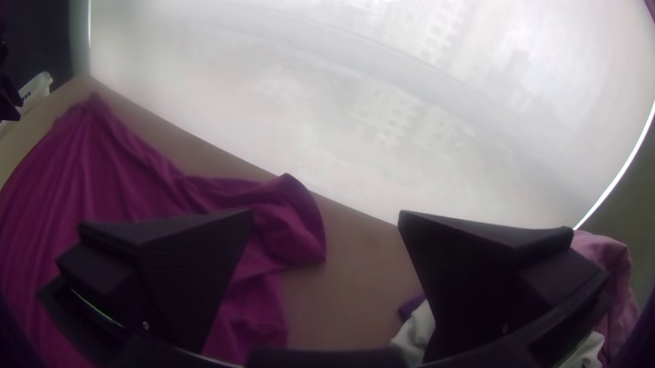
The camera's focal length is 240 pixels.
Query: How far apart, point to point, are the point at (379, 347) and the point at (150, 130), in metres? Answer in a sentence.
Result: In the real scene, the point at (379, 347) and the point at (150, 130) are separated by 0.461 m, point to point.
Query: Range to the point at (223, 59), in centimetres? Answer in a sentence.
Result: The range from the camera to the point at (223, 59) is 40.8 cm.
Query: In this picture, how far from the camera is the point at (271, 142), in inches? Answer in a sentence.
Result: The point at (271, 142) lies at roughly 15.5 in from the camera.
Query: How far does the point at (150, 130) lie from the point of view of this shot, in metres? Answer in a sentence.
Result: The point at (150, 130) sits 0.317 m from the camera.
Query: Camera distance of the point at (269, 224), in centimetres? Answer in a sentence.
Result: The depth of the point at (269, 224) is 24.7 cm.
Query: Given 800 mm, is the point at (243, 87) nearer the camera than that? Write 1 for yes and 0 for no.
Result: 1
